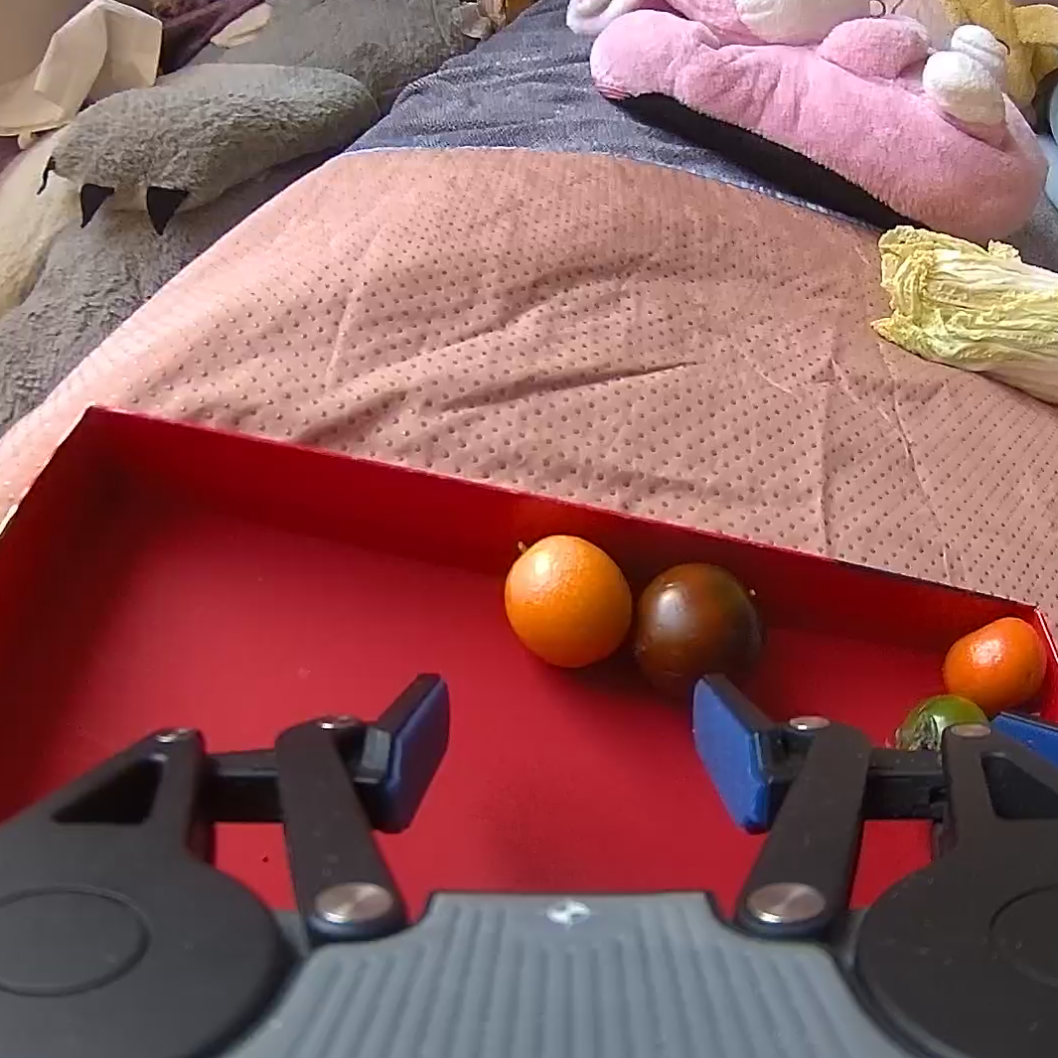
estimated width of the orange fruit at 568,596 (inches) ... 1.4
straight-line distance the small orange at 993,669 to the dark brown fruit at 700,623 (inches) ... 4.3
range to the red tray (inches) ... 7.7
